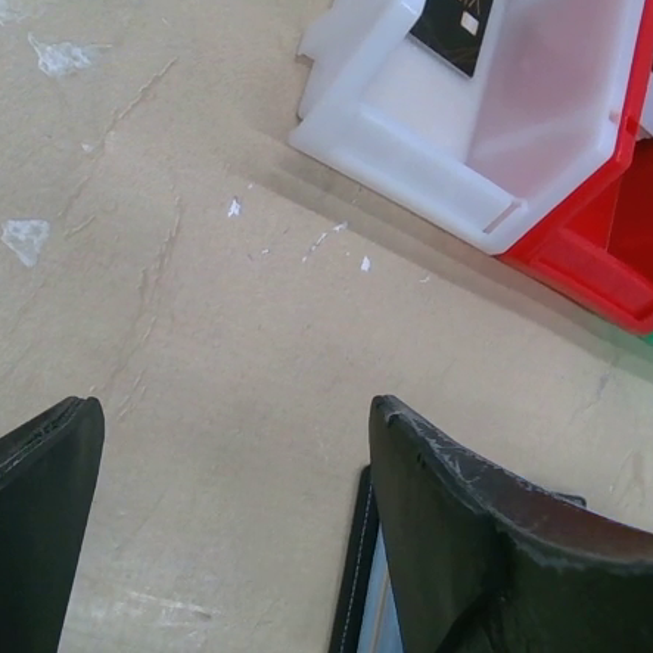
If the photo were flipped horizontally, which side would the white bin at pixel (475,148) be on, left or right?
Left.
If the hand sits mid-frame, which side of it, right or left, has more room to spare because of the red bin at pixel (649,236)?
Left.
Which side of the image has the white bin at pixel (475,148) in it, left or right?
Right.
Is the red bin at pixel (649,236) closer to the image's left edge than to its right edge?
No.
